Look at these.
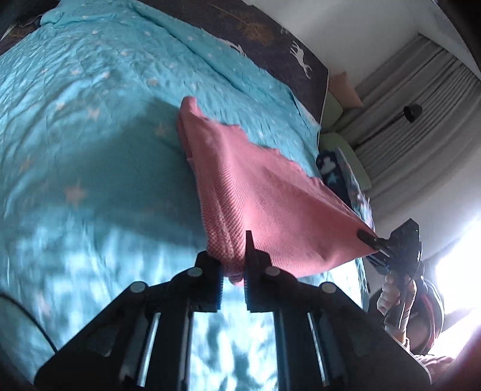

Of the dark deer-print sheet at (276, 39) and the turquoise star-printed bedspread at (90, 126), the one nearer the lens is the turquoise star-printed bedspread.
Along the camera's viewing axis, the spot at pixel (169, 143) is 21.5 centimeters out.
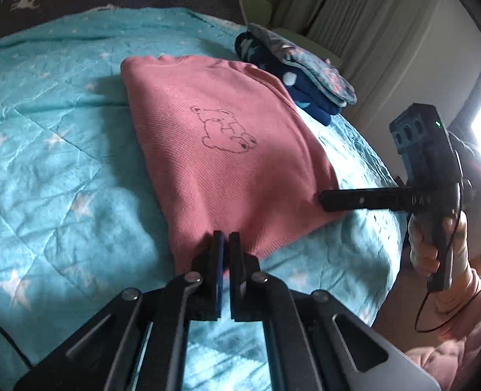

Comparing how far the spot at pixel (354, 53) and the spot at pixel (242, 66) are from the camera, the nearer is the spot at pixel (242, 66).
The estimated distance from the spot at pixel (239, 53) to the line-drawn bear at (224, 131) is 45.9 centimeters.
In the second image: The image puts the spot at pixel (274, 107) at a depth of 21.6 centimeters.
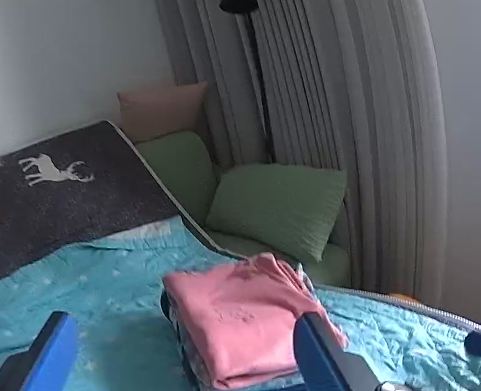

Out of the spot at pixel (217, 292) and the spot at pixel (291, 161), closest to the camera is the spot at pixel (217, 292).
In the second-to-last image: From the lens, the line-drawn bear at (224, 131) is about 15.7 centimeters away.
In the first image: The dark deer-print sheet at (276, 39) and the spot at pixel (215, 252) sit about 124.6 centimeters from each other.
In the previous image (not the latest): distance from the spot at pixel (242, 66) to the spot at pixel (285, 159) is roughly 16.5 centimeters
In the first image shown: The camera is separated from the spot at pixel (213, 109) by 33.0 centimeters.
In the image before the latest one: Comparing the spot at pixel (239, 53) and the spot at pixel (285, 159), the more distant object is the spot at pixel (239, 53).
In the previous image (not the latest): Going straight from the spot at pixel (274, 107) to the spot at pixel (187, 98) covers 10.7 centimeters.
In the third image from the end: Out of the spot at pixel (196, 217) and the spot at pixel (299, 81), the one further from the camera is the spot at pixel (299, 81).
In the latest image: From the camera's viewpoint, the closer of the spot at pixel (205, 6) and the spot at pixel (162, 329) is the spot at pixel (162, 329).
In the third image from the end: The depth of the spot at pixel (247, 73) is 69.8 centimeters.
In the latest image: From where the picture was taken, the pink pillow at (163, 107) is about 142.6 centimeters away.
